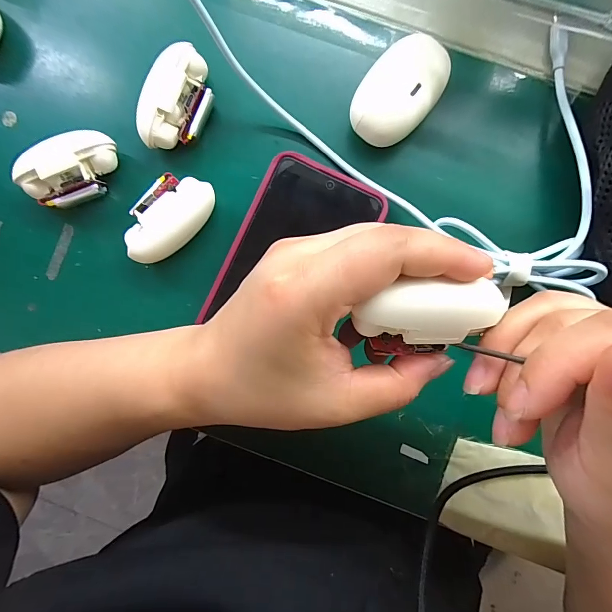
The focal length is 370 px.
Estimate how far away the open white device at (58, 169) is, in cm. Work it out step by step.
Opposite edges: (12, 181), (116, 143)
Physical size ≈ 7.1 cm
Size in pixels = √((116 - 12)² + (181 - 143)²) = 111 px
Depth = focal length · physical size / size in pixels = 370 · 7.1 / 111 = 23.7 cm
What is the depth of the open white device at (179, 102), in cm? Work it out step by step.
Opposite edges: (192, 44), (160, 149)
Physical size ≈ 7.0 cm
Size in pixels = √((192 - 160)² + (149 - 44)²) = 110 px
Depth = focal length · physical size / size in pixels = 370 · 7.0 / 110 = 23.5 cm
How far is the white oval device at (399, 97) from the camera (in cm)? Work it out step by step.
Opposite edges: (438, 42), (360, 138)
Physical size ≈ 7.8 cm
Size in pixels = √((438 - 360)² + (138 - 42)²) = 124 px
Depth = focal length · physical size / size in pixels = 370 · 7.8 / 124 = 23.3 cm
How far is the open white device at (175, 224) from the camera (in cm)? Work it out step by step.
Opposite edges: (205, 181), (133, 261)
Physical size ≈ 7.0 cm
Size in pixels = √((205 - 133)² + (261 - 181)²) = 108 px
Depth = focal length · physical size / size in pixels = 370 · 7.0 / 108 = 24.0 cm
